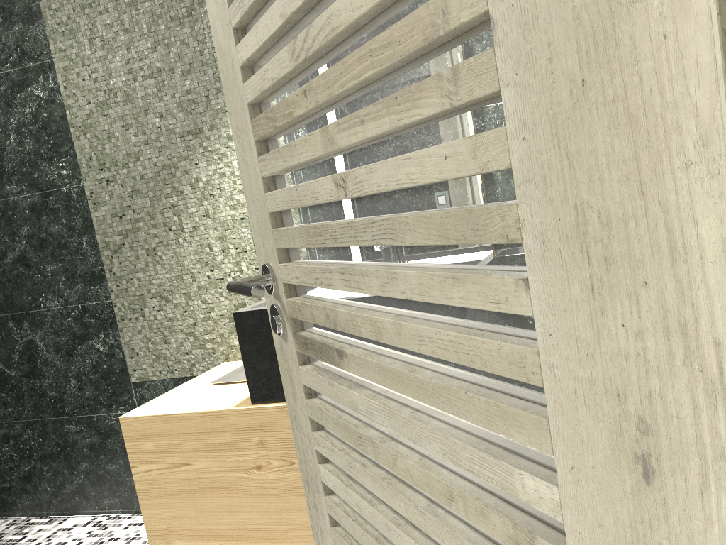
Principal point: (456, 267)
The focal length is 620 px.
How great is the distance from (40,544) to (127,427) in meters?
1.30

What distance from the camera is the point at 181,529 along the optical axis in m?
2.22

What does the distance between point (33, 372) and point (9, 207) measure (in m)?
0.82

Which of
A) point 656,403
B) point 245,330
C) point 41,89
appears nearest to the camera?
point 656,403

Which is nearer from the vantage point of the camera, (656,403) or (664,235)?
(664,235)

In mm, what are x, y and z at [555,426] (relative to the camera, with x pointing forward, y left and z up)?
(551, -88, -141)

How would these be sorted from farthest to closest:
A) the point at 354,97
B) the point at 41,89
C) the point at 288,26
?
1. the point at 41,89
2. the point at 288,26
3. the point at 354,97

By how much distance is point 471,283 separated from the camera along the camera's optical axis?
2.03ft

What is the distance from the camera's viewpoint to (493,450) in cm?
67

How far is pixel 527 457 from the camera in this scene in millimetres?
634

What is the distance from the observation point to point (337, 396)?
3.36ft

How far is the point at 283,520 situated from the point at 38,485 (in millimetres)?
1924

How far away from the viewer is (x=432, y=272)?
0.68m

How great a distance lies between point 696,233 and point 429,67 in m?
0.36

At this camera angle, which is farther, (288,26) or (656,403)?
(288,26)

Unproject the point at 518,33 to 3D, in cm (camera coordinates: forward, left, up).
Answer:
(49, -5, 18)

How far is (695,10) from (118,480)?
3.48 m

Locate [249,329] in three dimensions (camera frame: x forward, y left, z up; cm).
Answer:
(205, 68, -20)

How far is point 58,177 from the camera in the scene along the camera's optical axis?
287 centimetres

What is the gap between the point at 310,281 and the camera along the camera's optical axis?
1.02 m

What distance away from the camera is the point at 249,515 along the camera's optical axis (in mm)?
2145

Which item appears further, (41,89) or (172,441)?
(41,89)

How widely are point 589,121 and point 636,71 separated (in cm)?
5
